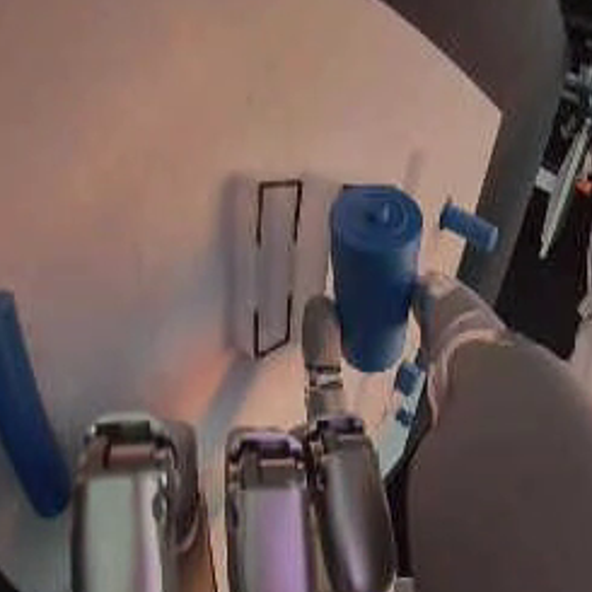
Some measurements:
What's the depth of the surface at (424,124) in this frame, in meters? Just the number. 0.18
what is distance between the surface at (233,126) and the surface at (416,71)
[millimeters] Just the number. 108
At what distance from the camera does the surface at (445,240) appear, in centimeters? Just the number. 26
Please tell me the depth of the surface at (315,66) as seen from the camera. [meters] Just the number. 0.12
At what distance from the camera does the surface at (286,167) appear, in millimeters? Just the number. 126
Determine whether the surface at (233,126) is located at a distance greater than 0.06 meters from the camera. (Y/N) Y
